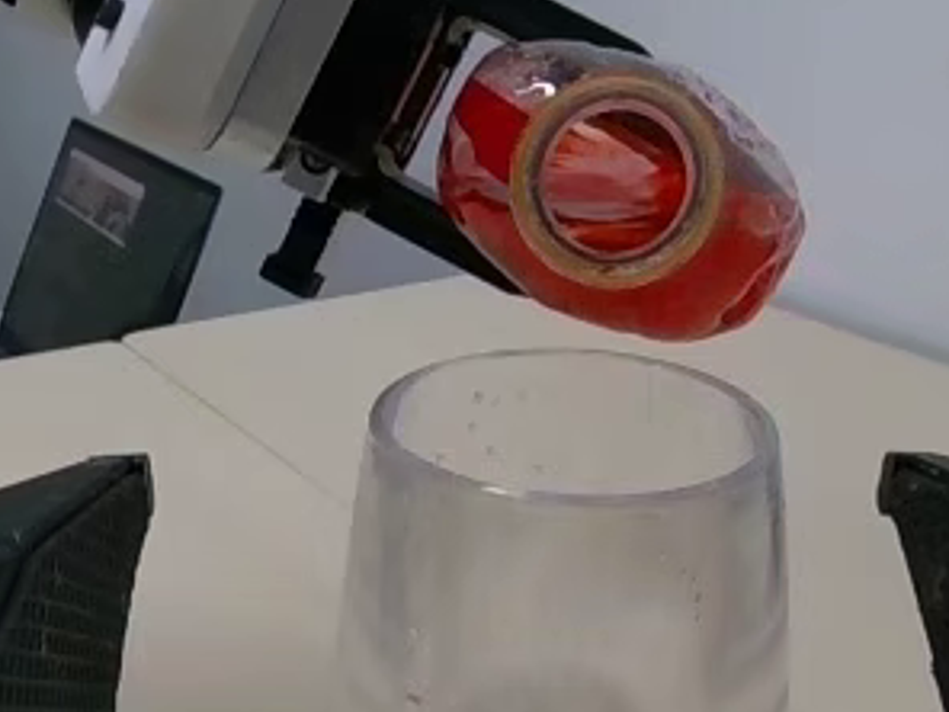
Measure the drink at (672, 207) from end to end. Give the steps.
Physical size ≈ 6.6 cm
Edges: (446, 132), (799, 249)
Size in pixels = √((799 − 446)² + (249 − 132)²) = 372 px
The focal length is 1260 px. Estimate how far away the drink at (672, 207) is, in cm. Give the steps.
Depth = focal length × physical size / size in pixels = 1260 × 6.6 / 372 = 22.4 cm
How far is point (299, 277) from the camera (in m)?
0.268
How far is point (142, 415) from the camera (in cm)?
66.1
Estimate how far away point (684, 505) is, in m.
0.174
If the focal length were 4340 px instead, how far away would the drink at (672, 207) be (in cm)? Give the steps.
Depth = focal length × physical size / size in pixels = 4340 × 6.6 / 372 = 77.0 cm
